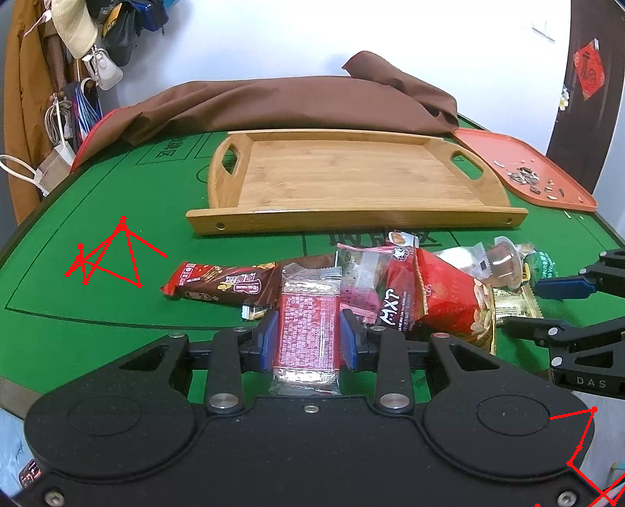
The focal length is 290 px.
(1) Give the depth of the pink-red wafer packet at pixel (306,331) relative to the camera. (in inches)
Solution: 5.9 inches.
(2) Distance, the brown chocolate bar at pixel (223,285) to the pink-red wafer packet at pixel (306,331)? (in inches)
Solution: 3.2 inches.
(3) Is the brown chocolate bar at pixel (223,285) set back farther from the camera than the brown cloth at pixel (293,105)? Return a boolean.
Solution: False
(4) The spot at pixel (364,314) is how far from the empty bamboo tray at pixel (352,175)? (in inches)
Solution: 8.5 inches.
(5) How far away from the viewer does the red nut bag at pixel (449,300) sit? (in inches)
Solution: 6.3 inches.
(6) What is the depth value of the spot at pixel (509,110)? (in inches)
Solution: 40.7 inches.
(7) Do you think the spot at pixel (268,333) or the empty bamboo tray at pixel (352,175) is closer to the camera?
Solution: The spot at pixel (268,333).
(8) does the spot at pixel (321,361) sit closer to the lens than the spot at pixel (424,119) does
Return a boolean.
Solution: True
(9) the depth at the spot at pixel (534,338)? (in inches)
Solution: 6.0 inches.
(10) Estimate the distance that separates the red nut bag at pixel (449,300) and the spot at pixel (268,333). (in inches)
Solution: 4.3 inches.
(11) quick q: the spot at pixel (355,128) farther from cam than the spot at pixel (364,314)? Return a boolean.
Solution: True
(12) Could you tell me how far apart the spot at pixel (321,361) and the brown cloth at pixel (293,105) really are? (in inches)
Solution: 20.4 inches.
